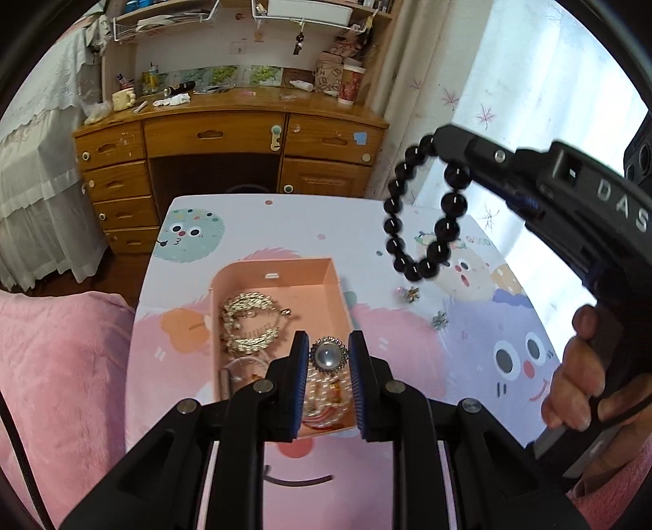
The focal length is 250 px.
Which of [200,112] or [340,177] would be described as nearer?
[200,112]

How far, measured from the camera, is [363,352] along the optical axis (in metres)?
0.096

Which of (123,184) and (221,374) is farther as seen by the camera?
(123,184)

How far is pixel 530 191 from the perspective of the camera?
0.254 feet

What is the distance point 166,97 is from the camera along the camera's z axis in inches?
25.60

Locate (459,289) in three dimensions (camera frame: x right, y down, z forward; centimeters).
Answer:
(21.7, 2.1, 36.3)

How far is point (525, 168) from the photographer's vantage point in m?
0.071

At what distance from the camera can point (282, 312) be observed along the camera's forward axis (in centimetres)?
25.3

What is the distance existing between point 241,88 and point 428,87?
2.471ft

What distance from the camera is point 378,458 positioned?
0.192m

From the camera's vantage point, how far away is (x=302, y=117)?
67.5cm

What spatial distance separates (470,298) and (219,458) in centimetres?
40.8

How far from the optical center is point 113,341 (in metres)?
0.348

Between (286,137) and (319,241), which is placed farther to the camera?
(286,137)

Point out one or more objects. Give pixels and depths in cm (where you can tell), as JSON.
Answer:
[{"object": "bench", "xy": [468, 367], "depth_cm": 27.4}, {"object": "pink blanket", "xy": [61, 367]}]

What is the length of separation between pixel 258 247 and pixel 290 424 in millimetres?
296

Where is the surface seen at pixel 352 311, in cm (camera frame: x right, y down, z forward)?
(3.3, 4.2, 29.9)

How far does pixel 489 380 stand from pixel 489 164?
30.0cm
